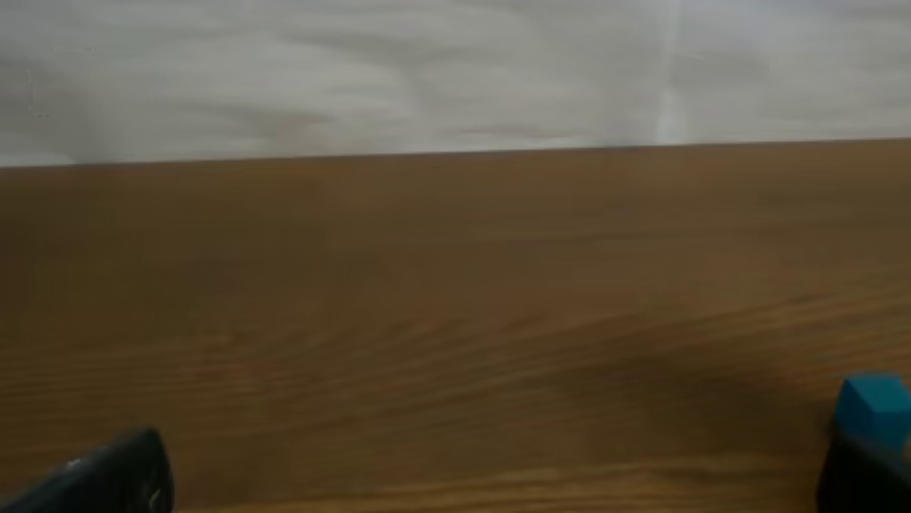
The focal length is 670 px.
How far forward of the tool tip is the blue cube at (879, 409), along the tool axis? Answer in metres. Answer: 0.186 m
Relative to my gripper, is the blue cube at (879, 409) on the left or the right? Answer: right
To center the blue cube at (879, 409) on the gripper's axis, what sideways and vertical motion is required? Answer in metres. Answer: right by 0.175 m, down by 0.148 m
